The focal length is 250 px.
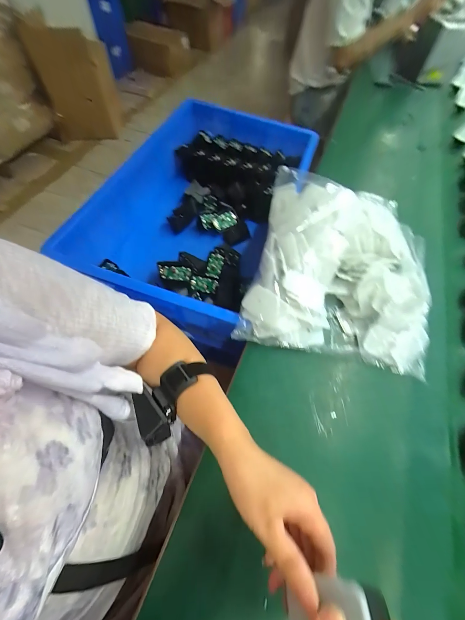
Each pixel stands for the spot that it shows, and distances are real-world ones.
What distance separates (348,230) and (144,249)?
0.467m

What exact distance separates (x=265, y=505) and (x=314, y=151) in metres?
0.741

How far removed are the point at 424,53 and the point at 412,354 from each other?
0.908 meters

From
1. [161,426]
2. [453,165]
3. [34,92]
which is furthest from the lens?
[34,92]

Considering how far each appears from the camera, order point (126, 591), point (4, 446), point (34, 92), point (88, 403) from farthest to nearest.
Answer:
point (34, 92) → point (126, 591) → point (88, 403) → point (4, 446)

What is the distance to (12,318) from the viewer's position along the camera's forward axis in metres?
0.156

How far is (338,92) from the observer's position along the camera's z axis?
3.161ft

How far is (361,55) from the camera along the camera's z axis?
843 millimetres

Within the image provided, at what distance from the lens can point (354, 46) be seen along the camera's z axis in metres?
0.823

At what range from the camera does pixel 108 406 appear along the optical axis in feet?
0.838

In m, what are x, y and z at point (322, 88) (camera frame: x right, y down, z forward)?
(0.356, -0.875, 0.983)

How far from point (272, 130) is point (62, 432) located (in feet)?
2.608

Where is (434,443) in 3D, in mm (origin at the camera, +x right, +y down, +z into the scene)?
(272, 179, 335)

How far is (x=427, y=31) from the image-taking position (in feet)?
2.264

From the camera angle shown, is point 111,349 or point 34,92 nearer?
point 111,349

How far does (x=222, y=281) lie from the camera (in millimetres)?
568

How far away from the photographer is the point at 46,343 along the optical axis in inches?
7.06

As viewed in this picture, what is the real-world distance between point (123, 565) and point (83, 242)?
53.7cm

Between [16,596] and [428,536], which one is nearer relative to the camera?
[16,596]

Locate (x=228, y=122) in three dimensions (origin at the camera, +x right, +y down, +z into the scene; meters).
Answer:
(-0.010, -0.495, 0.657)

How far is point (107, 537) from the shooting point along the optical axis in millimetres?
282

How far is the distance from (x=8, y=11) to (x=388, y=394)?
189.5cm

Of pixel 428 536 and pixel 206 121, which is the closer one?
pixel 428 536
